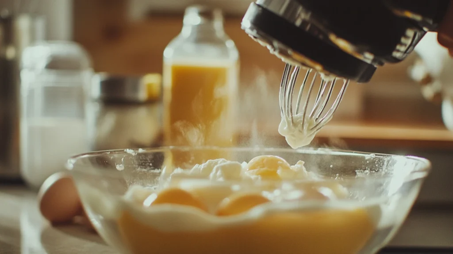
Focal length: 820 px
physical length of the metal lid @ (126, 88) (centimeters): 8
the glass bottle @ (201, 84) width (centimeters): 8
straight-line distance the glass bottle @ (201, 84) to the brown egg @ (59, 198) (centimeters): 21
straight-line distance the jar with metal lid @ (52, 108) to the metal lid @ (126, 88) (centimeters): 11
